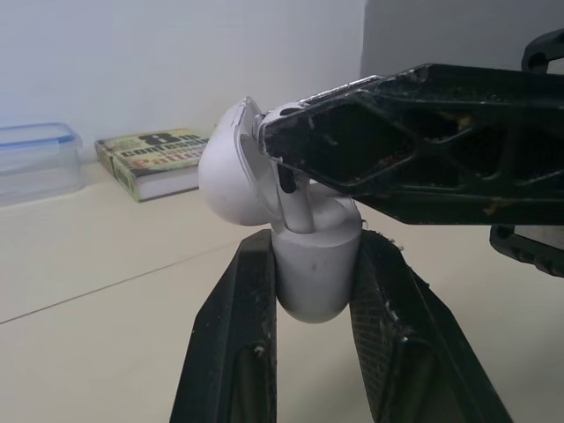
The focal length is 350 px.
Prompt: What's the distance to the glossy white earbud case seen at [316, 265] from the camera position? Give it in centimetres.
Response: about 7.4 centimetres

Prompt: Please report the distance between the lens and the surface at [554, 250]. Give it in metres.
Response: about 0.093 metres

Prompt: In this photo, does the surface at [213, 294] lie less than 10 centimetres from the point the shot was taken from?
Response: yes

